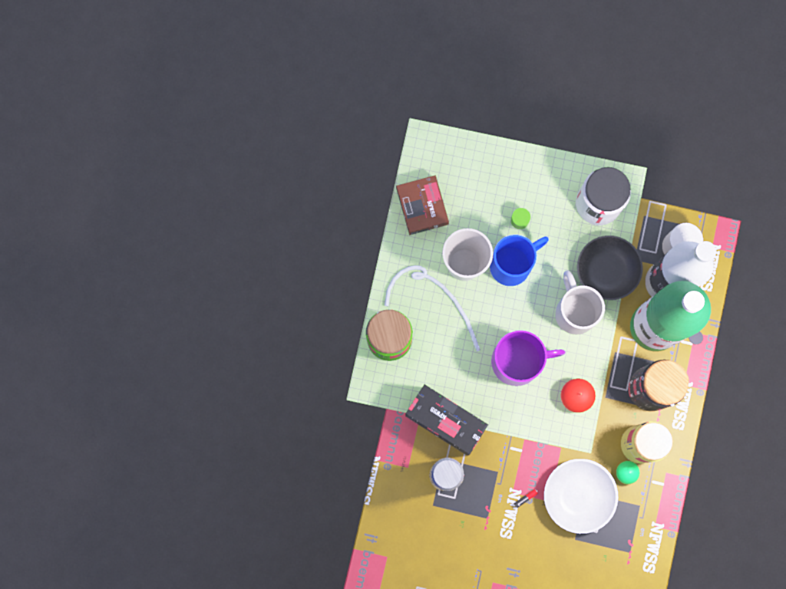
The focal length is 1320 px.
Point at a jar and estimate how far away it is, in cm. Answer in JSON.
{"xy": [646, 442], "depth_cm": 215.1}
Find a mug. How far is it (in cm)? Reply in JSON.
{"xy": [579, 307], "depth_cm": 231.4}
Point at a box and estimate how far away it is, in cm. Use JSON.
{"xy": [446, 419], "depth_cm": 221.5}
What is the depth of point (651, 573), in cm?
225.0
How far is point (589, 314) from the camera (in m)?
2.312
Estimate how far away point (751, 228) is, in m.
3.016
